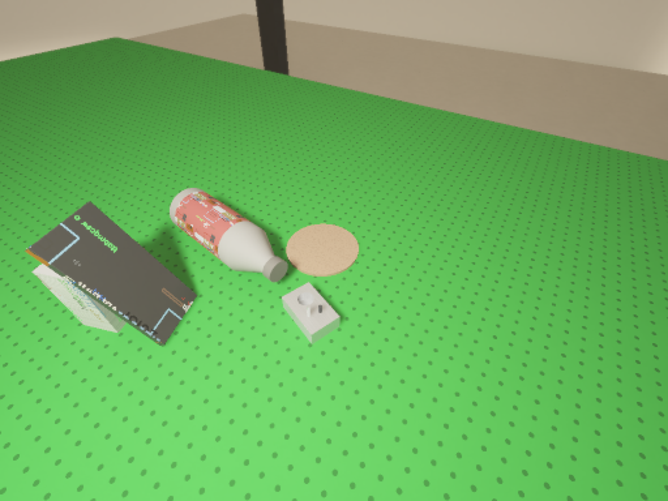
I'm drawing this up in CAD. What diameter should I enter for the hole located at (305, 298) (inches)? About 0.8 in
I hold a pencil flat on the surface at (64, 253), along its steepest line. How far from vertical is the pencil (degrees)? About 31 deg
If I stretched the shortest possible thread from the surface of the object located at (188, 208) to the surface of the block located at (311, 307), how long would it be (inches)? About 1.0 in
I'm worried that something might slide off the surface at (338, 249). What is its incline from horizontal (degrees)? About 0 deg
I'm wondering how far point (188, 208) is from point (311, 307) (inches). About 8.7 in
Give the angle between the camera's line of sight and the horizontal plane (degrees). About 45 deg
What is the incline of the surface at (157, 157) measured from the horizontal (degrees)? About 0 deg
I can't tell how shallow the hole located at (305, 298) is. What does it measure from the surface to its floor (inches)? About 0.6 in
